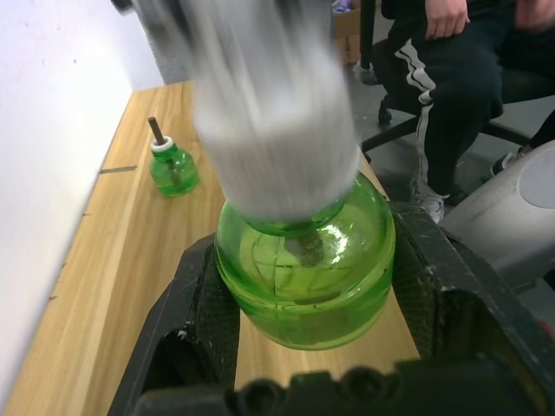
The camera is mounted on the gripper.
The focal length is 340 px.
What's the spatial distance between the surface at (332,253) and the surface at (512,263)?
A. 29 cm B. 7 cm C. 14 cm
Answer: A. 29 cm
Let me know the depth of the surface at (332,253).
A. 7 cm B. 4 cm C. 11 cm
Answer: A. 7 cm
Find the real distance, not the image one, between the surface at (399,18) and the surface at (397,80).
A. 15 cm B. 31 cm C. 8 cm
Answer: A. 15 cm
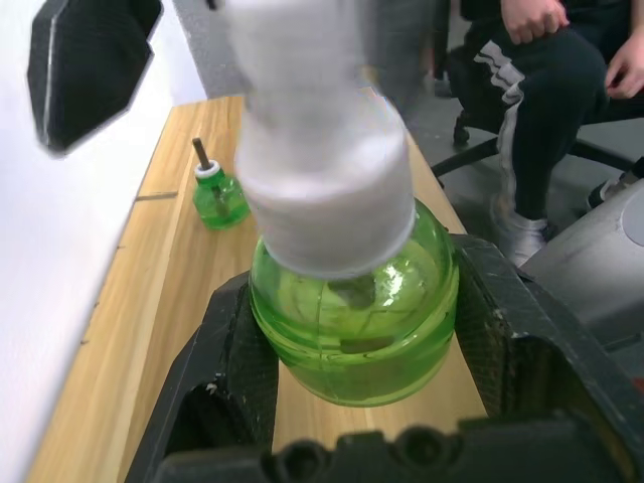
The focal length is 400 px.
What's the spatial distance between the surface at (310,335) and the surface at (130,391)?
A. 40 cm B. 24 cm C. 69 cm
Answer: B. 24 cm
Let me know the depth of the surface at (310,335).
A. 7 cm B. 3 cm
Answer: A. 7 cm
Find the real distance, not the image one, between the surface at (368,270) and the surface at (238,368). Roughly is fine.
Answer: 3 cm.
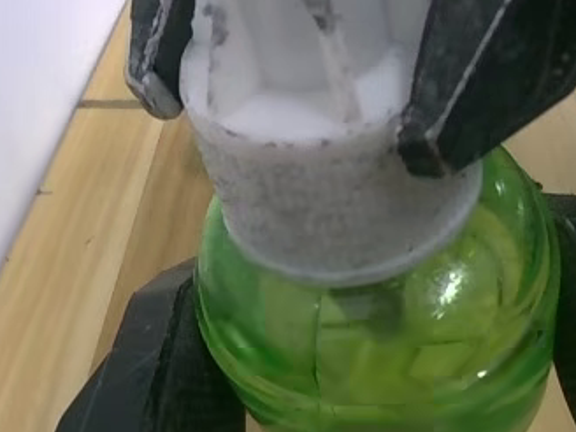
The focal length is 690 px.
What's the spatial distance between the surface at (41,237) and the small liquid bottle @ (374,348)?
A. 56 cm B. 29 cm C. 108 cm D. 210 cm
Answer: B. 29 cm
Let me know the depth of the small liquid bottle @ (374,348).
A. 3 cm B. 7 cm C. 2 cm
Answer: B. 7 cm
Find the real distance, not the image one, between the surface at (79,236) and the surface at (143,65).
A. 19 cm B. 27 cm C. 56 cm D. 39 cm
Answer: B. 27 cm
